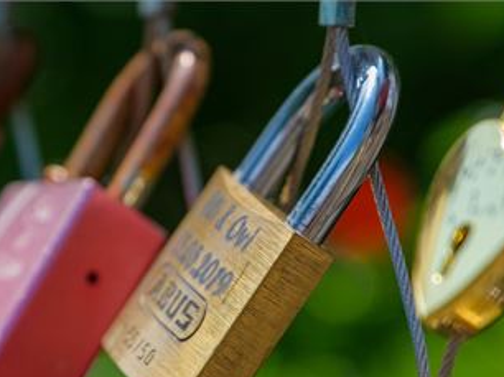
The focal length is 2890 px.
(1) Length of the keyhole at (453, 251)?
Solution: Looks like 1.1 centimetres.
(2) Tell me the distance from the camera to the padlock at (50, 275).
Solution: Somewhere near 53.7 centimetres.
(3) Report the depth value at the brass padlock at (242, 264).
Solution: About 48.0 centimetres from the camera.
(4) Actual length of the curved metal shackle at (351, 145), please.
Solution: Best guess, 3.3 centimetres.
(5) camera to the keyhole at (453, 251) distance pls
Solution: Approximately 49.1 centimetres.
